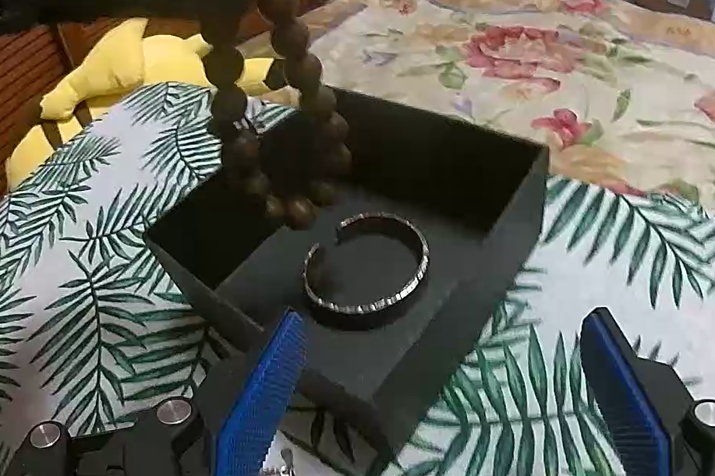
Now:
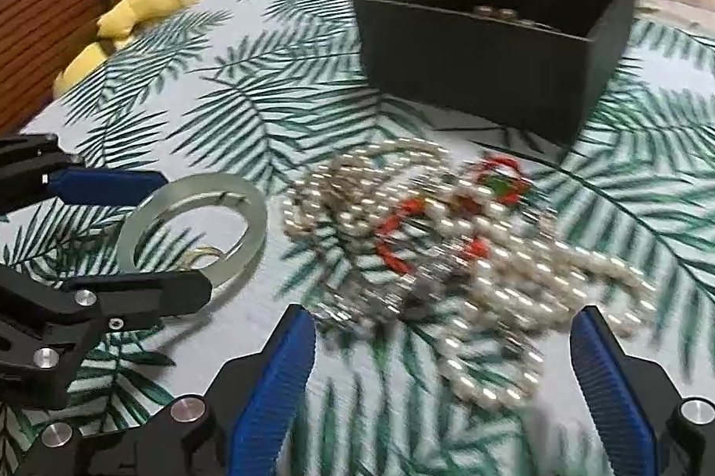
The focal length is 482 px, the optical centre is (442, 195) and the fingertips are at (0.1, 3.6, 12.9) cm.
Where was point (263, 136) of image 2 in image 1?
[96, 367]
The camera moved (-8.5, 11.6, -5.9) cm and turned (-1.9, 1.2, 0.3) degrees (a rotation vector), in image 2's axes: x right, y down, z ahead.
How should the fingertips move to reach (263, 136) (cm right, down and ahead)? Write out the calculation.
Match in image 1: (96, 367)
Lens distortion: too large to triangulate
Depth ≈ 24.8 cm
Right of the camera ≈ -9.8 cm
Down from the camera ≈ -3.2 cm
Offset = (right, down, depth) − fingertips = (-9.8, -3.2, 24.8) − (0.1, 3.6, 12.9) = (-9.9, -6.8, 11.9) cm
Between the fingers? no
